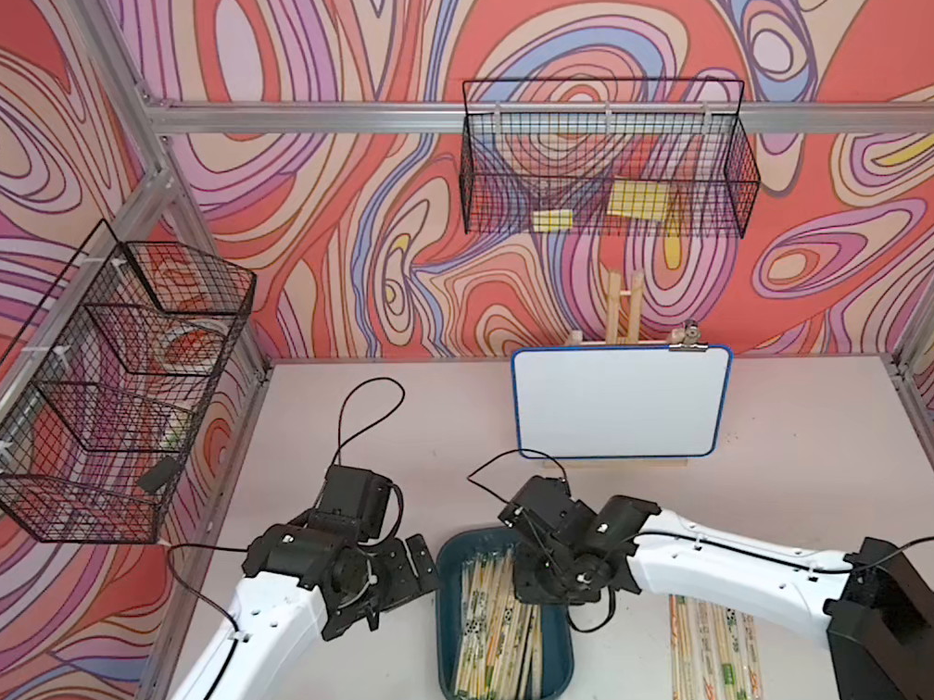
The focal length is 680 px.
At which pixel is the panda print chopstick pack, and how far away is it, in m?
(739, 648), 0.893 m
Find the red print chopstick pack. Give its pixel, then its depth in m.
(756, 685), 0.861 m
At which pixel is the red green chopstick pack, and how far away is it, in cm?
(684, 618), 91.6 cm
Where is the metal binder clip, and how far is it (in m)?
(687, 338), 0.886 m
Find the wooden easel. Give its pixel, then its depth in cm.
(626, 334), 91.5 cm
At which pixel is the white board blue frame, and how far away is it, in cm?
(588, 402), 96.7 cm
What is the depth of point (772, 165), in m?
0.991
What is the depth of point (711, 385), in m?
0.944
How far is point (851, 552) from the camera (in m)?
0.512
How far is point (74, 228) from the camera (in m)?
0.792
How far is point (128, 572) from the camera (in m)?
0.899
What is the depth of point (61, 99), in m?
0.778
